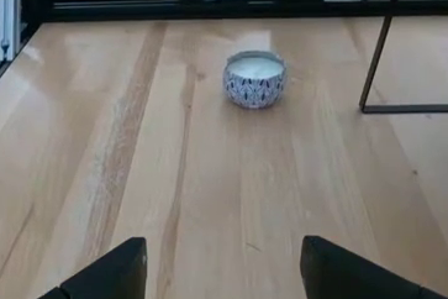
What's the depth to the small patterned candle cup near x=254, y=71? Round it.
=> Roughly 38 cm
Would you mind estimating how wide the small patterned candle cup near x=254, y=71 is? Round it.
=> Roughly 6 cm
